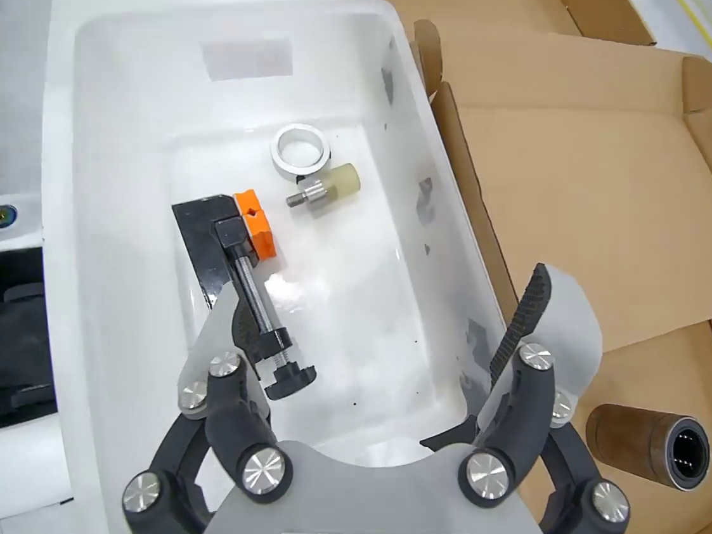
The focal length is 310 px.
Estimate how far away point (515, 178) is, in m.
0.227
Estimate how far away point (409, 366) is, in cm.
23.0
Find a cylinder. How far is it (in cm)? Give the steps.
Location: (647, 447)
Edge pixels: (637, 475), (659, 411)
Apparent span = √((659 − 637)² + (475 − 411)²) = 68 px
Real span ≈ 4.8 cm
Depth = focal length × real span / apparent span = 310 × 4.8 / 68 = 21.9 cm
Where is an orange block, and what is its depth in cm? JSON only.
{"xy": [257, 226], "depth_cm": 19.2}
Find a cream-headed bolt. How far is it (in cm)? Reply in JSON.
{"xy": [328, 188], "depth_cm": 24.0}
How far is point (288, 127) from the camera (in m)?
0.251
